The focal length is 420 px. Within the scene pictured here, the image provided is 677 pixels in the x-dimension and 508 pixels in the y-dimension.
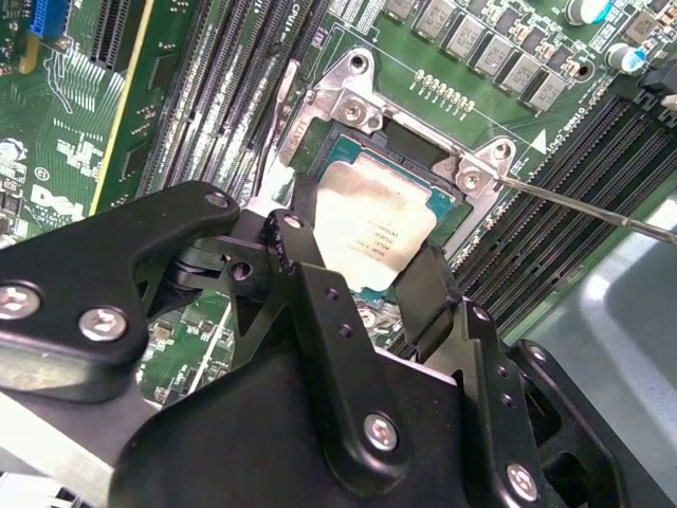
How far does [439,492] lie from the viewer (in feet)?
0.217

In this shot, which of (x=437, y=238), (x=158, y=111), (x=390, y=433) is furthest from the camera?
(x=437, y=238)

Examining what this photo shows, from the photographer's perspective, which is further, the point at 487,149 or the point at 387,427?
the point at 487,149

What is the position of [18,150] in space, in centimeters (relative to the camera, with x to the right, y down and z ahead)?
(-11.4, -3.6, 14.8)

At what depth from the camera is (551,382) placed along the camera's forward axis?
0.103 meters

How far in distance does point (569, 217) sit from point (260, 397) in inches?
5.40

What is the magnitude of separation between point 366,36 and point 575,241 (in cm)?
10.8

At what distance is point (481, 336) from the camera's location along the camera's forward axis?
0.106 metres

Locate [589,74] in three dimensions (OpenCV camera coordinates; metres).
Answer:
(0.079, -0.056, 0.130)

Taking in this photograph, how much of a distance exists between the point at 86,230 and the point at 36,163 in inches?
4.06

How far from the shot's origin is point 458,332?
109 mm

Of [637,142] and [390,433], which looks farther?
[637,142]

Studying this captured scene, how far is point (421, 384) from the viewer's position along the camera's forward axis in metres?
0.086

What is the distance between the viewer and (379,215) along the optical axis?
0.149 m

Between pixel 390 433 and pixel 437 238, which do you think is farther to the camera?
pixel 437 238

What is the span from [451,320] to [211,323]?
11.4 centimetres

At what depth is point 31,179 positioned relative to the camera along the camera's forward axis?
0.154m

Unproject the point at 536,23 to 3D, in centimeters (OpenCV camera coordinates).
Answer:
(6.0, -6.8, 12.3)

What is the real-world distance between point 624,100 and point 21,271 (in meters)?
0.157

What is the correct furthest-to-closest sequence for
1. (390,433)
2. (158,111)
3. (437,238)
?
(437,238), (158,111), (390,433)

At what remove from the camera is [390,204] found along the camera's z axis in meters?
0.146

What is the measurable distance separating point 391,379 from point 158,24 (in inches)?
3.95

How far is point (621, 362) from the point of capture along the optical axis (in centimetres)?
14.3
